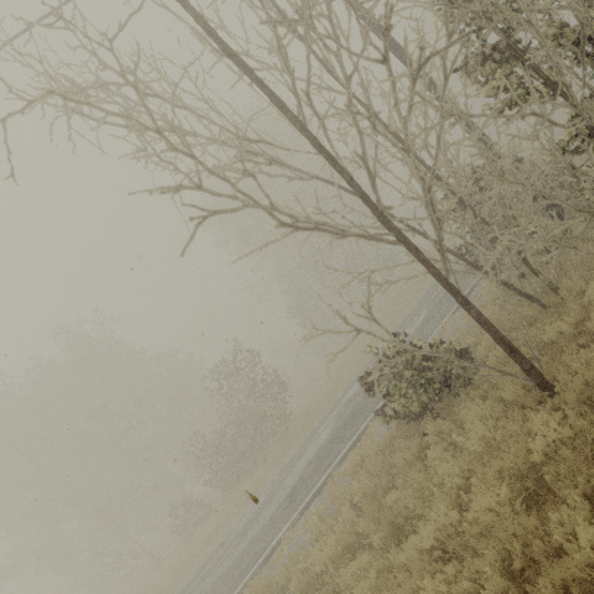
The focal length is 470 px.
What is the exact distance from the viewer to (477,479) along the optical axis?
6.55 m

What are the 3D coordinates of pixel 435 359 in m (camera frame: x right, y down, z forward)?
(2.76, 1.23, 8.94)

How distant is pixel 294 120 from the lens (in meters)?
6.59

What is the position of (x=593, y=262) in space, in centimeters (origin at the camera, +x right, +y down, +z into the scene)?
(552, -64, 809)

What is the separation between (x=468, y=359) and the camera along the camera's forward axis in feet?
32.1

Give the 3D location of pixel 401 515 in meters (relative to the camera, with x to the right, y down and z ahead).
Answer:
(1.79, 3.71, 7.67)

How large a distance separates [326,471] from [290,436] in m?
10.3

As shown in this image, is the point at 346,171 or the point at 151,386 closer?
the point at 346,171

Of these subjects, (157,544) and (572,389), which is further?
(157,544)

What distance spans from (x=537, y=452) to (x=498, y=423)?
1.54 meters

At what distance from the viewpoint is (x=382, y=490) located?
30.1ft

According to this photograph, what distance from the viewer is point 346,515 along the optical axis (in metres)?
9.15

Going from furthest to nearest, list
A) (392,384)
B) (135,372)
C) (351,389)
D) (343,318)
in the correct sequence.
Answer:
(135,372) > (351,389) > (392,384) > (343,318)

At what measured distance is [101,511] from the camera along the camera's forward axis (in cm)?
2654

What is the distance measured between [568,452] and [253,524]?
1281cm

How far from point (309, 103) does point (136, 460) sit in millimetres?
28935

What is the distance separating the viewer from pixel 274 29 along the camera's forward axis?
22.3 feet

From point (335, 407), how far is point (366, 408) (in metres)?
4.38

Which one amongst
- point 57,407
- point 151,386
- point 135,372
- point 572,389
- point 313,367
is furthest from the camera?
point 313,367

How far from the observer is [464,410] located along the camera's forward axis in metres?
8.49

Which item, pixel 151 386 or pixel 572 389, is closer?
pixel 572 389
